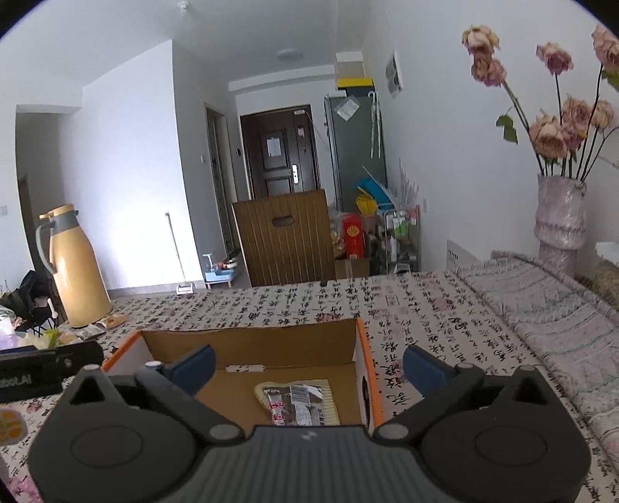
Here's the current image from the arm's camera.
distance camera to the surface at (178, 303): 2.1 feet
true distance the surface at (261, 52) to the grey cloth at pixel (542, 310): 12.8 feet
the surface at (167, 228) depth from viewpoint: 8.5 feet
